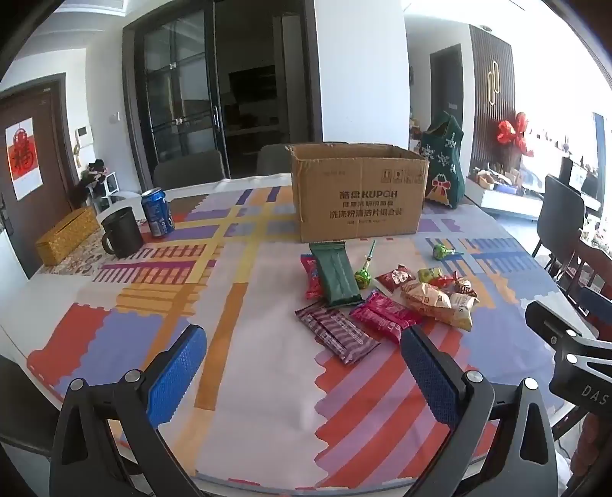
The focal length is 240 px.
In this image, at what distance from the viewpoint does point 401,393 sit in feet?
0.609

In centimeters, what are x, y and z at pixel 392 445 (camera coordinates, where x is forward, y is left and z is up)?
(14.4, -7.6, -15.9)

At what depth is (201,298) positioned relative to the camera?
31.1 centimetres

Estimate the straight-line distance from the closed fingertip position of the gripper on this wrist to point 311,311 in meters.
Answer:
0.148

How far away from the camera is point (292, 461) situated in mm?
141

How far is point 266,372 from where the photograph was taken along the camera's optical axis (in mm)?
217

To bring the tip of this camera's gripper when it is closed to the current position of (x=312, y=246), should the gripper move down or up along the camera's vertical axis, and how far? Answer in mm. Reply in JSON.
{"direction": "up", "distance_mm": 52}

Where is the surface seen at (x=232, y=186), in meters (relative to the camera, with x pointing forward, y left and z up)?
(0.749, 0.240, 0.249)

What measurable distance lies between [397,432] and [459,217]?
19.93 inches

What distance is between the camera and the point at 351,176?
0.340 meters

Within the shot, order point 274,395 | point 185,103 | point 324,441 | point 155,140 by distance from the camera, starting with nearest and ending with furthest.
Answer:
point 324,441
point 274,395
point 185,103
point 155,140

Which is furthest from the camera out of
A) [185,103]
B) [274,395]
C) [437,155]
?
[185,103]

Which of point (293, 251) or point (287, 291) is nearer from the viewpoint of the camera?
point (287, 291)

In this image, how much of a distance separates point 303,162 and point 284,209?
0.741ft

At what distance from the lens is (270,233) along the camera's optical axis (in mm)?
449

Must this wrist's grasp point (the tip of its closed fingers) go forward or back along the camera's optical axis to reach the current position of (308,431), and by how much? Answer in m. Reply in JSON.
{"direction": "forward", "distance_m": 0.035}

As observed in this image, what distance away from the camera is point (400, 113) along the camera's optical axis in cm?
123.8

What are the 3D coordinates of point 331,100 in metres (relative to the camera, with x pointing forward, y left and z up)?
(1.231, -0.175, 1.005)

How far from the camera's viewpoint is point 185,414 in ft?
0.568

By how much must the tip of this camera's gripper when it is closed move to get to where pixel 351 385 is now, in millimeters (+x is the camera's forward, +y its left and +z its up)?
(69, -47, -86)

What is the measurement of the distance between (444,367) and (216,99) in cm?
184.8

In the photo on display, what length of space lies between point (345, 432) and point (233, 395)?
0.365ft

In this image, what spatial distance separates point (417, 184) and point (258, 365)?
363 millimetres

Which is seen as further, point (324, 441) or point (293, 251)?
point (293, 251)

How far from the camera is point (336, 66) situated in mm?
1087

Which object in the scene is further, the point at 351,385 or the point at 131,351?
the point at 131,351

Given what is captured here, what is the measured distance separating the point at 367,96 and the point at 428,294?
1472 millimetres
